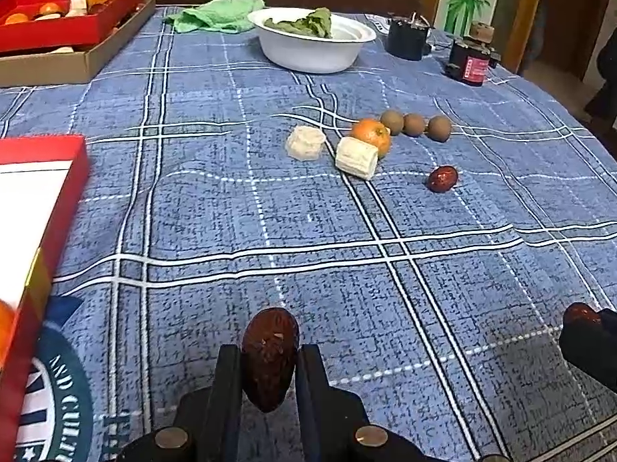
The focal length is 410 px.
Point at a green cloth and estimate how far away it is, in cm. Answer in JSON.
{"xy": [222, 14], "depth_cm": 53.7}
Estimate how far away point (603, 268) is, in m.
0.244
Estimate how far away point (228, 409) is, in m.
0.088
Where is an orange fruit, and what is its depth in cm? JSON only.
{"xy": [374, 132], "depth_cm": 29.8}
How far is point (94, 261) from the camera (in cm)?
21.7
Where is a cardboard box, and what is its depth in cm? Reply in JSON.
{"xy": [32, 69], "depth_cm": 38.1}
